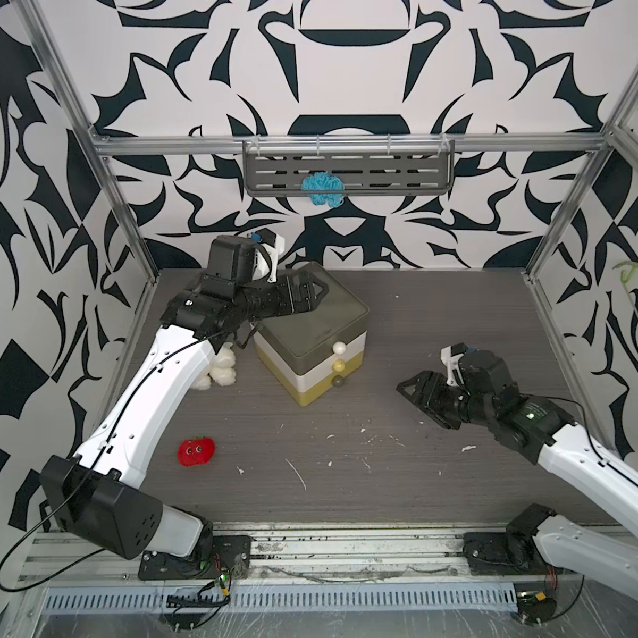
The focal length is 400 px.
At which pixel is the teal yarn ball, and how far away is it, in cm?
(323, 188), 93.1 cm
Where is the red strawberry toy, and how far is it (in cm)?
(197, 450), 84.7 cm
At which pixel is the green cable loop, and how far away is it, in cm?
(620, 268), 88.6 cm
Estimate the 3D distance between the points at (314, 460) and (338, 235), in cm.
62.8
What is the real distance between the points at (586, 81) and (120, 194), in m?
1.123
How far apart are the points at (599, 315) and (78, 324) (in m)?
1.241
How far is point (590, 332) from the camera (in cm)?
102.1
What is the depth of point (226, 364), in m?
0.911
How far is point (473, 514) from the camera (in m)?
0.807
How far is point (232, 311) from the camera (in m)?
0.533
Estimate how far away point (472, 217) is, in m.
1.145
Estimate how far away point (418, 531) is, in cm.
79.2
